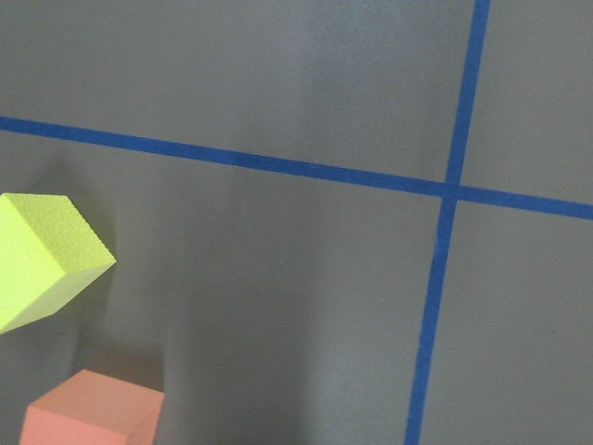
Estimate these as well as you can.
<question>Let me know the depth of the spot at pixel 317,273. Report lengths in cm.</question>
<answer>29.7 cm</answer>
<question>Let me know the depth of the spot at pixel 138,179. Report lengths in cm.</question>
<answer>30.6 cm</answer>
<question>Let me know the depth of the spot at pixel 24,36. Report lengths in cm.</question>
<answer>30.9 cm</answer>
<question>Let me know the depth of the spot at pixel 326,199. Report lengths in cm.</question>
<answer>29.6 cm</answer>
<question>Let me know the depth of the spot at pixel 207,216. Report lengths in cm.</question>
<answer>30.2 cm</answer>
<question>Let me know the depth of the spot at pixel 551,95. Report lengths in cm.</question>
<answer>28.3 cm</answer>
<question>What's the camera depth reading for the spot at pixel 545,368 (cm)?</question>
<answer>28.7 cm</answer>
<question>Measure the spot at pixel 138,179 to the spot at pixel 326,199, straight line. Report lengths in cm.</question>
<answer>13.5 cm</answer>
